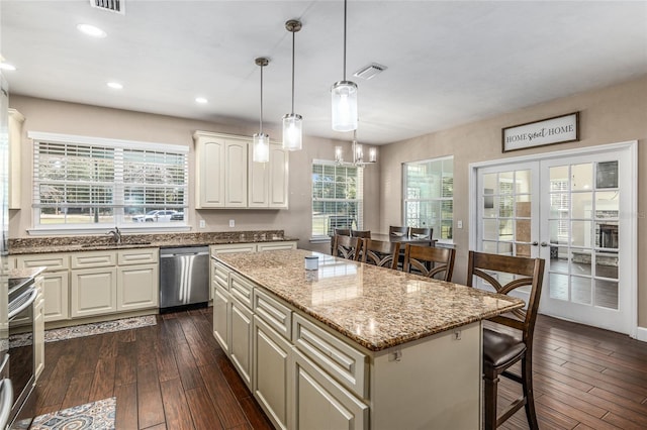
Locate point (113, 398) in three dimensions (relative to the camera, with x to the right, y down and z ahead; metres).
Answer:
(-1.48, 1.29, 2.31)

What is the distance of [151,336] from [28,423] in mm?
1466

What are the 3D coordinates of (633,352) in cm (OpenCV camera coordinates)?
(285, 127, 303)

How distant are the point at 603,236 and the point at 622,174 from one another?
697 millimetres

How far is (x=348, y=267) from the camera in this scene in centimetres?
254

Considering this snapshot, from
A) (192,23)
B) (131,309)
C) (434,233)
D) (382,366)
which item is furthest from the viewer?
(434,233)

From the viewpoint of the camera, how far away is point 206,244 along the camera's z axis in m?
4.37

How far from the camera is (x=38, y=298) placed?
2.47 meters

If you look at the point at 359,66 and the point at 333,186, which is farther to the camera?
the point at 333,186

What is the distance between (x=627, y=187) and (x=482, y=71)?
199 cm

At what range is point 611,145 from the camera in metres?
3.49

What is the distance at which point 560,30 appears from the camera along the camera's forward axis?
2443 mm

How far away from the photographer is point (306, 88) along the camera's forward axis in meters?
3.62

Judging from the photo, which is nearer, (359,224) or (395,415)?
(395,415)

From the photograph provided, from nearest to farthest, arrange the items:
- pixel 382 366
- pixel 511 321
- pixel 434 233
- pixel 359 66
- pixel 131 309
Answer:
pixel 382 366, pixel 511 321, pixel 359 66, pixel 131 309, pixel 434 233

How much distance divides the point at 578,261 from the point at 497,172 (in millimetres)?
1505

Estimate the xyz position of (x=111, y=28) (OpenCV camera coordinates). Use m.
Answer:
(-1.58, -1.39, 2.45)

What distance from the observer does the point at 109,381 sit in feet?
8.31

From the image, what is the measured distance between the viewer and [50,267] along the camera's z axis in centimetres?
354

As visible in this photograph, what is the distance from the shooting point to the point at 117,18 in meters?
2.32

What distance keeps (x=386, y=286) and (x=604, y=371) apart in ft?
7.21

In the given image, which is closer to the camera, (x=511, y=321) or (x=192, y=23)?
(x=511, y=321)

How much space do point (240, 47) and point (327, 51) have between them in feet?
2.39
